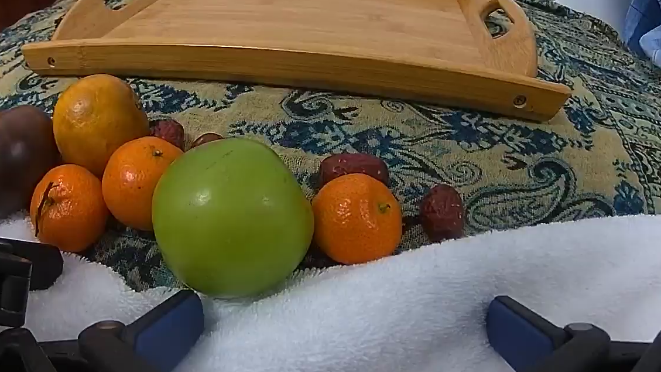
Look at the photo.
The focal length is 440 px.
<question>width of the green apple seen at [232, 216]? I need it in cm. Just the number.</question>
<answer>5.4</answer>
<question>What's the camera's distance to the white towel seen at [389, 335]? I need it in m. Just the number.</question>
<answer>0.132</answer>
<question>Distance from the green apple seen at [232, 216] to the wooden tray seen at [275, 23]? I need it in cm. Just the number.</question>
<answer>24.0</answer>
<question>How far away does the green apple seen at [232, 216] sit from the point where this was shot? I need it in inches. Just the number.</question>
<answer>5.3</answer>
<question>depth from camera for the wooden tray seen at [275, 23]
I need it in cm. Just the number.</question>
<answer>32.6</answer>
